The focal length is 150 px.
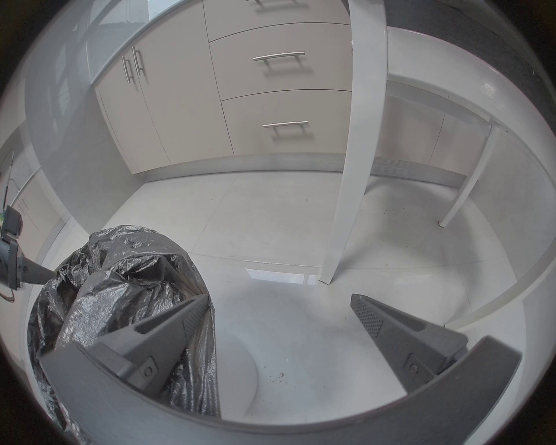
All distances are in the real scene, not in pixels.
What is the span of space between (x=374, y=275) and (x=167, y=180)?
108.7 centimetres

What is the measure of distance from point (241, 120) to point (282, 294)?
57.3 centimetres

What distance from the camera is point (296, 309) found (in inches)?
11.04

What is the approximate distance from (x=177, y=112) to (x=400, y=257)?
92.0cm

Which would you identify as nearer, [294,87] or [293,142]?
[294,87]

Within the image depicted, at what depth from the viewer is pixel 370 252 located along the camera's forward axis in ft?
1.14

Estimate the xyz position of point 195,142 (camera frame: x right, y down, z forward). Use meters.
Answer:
(-0.359, -0.351, 0.553)

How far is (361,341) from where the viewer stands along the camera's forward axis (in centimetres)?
21.7

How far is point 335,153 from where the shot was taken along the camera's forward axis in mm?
554

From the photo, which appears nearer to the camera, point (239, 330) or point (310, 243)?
point (239, 330)

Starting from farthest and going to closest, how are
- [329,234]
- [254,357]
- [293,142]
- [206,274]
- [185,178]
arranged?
[185,178], [293,142], [329,234], [206,274], [254,357]

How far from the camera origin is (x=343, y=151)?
1.664 ft

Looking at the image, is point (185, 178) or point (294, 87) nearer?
point (294, 87)

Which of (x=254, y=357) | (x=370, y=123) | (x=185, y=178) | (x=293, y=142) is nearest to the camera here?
(x=370, y=123)

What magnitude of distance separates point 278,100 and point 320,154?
10.50 inches

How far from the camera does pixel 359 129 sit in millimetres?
103

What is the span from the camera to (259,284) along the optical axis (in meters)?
0.33

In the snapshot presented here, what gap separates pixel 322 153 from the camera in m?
0.56

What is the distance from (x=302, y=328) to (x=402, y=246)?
1.134 feet

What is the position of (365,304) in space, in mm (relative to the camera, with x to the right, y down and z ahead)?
(52, 48, 75)

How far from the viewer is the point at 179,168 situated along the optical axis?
0.72m

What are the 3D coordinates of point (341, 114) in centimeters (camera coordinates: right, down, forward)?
(21.1, -36.3, 40.8)

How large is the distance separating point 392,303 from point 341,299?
4.77 inches
